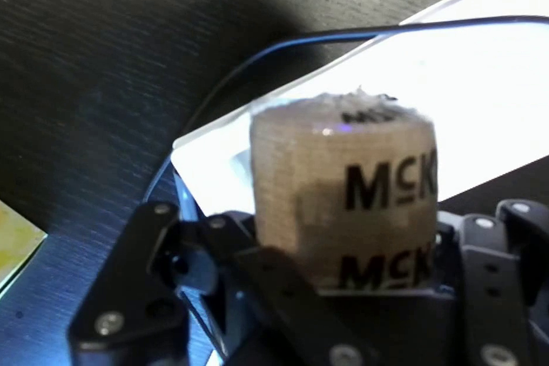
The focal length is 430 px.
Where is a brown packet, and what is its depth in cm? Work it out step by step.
Pixel: (333, 190)
Edges: (254, 197), (437, 189)
Apparent size = √((437 − 254)² + (197 − 189)²) = 183 px
Actual size ≈ 5.0 cm
Depth = focal length × actual size / apparent size = 430 × 5.0 / 183 = 11.7 cm
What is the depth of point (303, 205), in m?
0.111
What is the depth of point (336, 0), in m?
0.219
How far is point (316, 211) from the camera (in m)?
0.111
